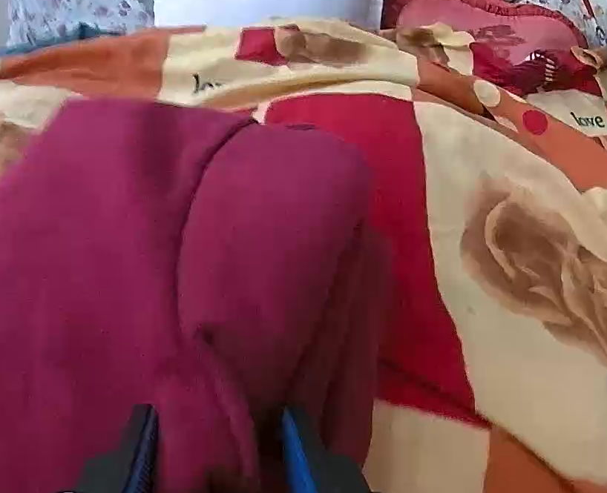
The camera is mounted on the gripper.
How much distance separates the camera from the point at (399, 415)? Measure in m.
About 0.162 m.

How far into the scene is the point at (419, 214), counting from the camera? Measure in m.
0.282 m.

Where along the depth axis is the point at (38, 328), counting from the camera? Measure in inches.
5.0 in from the camera.

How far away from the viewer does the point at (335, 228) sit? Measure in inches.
About 6.1 in.

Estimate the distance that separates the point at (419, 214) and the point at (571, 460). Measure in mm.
Straight line: 171 mm.

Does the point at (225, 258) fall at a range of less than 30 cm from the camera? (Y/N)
Y

